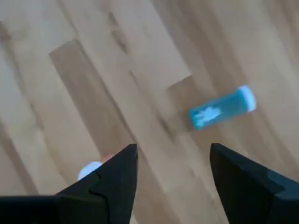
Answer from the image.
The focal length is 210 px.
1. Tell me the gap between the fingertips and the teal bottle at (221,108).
roughly 0.125 m
